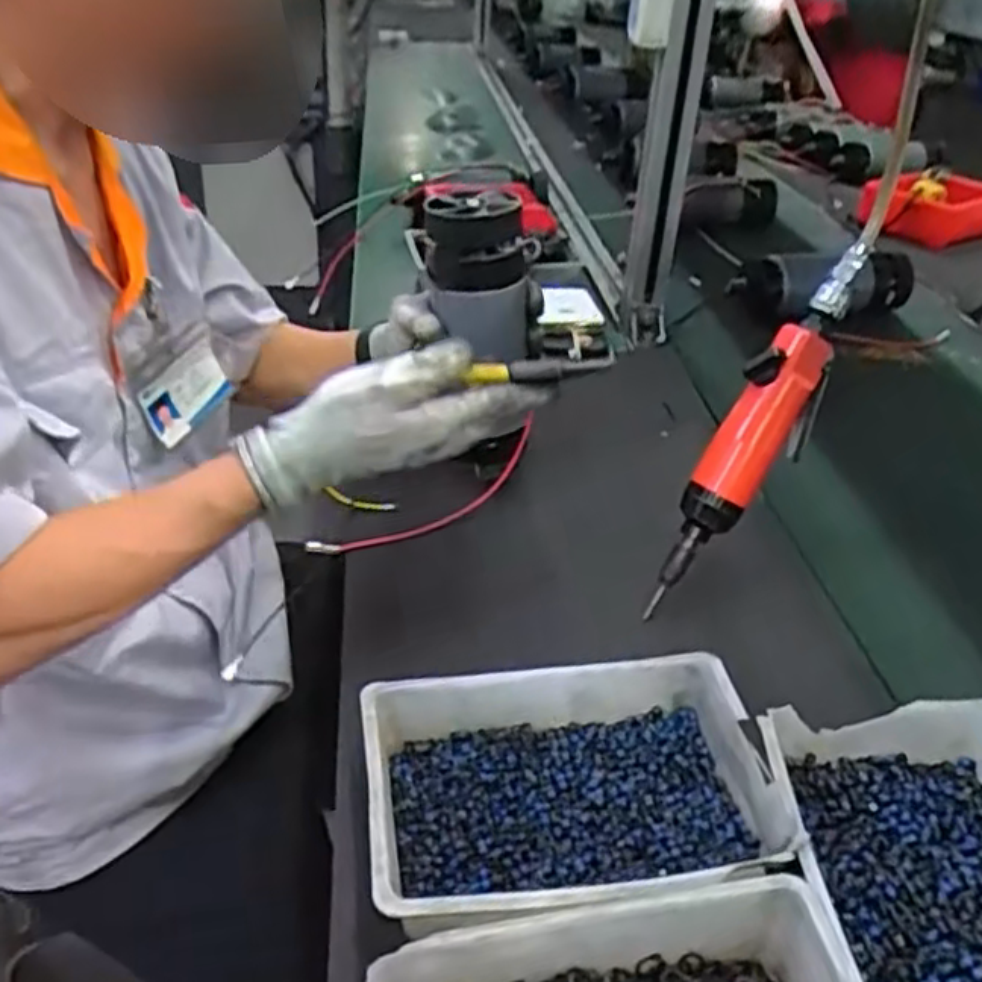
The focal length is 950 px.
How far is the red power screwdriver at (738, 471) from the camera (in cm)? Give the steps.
Opposite edges: (805, 322), (650, 617)
True size across the view ≈ 22.7 cm
Size in pixels = √((805 - 650)² + (617 - 322)²) = 333 px
Distance = focal length · true size / size in pixels = 950 · 22.7 / 333 = 64.8 cm
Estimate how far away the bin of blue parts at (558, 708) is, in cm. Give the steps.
Opposite edges: (368, 841), (793, 802)
True size across the view ≈ 22.2 cm
Size in pixels = √((793 - 368)² + (841 - 802)²) = 427 px
Distance = focal length · true size / size in pixels = 950 · 22.2 / 427 = 49.4 cm
